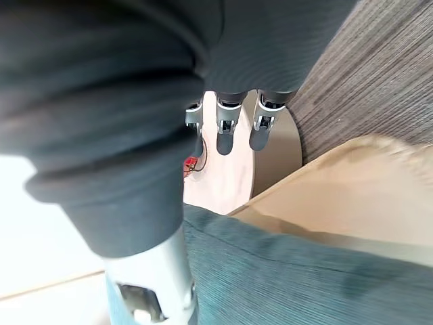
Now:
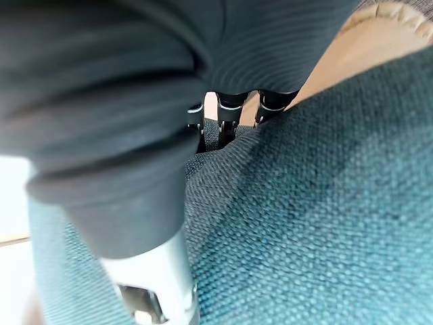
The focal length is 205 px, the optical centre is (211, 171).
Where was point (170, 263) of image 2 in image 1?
on the gripper
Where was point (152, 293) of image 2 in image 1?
moved
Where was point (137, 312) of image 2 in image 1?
on the gripper
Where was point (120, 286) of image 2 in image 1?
on the gripper
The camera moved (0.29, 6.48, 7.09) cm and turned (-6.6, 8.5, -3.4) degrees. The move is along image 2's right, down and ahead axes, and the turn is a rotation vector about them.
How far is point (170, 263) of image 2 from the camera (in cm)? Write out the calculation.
Match in image 1: it moves with the camera, so can't triangulate
Estimated depth ≈ 6.6 cm
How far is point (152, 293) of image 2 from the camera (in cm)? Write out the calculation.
Match in image 1: it moved, so can't triangulate
Estimated depth ≈ 6.6 cm
